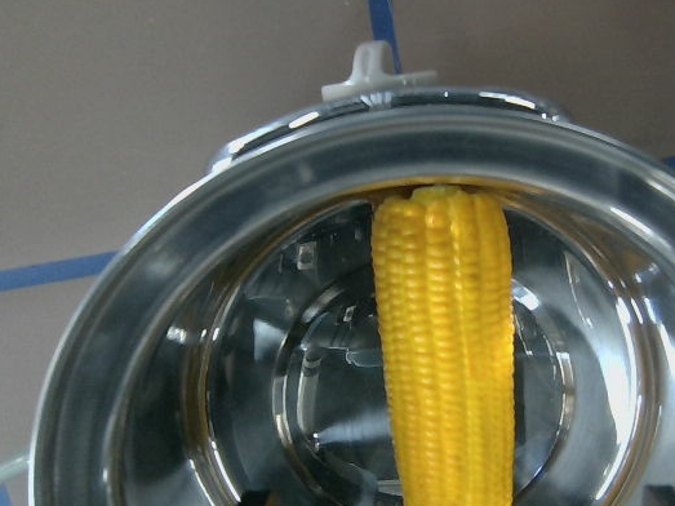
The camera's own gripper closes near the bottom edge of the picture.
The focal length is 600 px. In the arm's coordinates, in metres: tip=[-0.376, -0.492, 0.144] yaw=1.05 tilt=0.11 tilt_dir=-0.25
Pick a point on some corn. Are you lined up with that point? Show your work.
Corn: at (439, 240)
Where the gripper would land: (438, 418)
Offset right in the image ≈ 0.000 m
Offset up in the image ≈ 0.064 m
Image right, in the arm's axes = (cos(yaw), sin(yaw)) = (cos(1.05), sin(1.05)) = (0.498, 0.867)
Image up, in the arm's axes = (-sin(yaw), cos(yaw)) = (-0.867, 0.498)
Move = offset right × image right + offset up × image up = 0.000 × (0.498, 0.867) + 0.064 × (-0.867, 0.498) = (-0.055, 0.032) m
New position = tip + move = (-0.376, -0.492) + (-0.055, 0.032) = (-0.431, -0.460) m
Distance to move = √((-0.055)² + 0.032²) = 0.064 m
Lined up (within 0.02 m)? 0.064 ≥ 0.02, so no
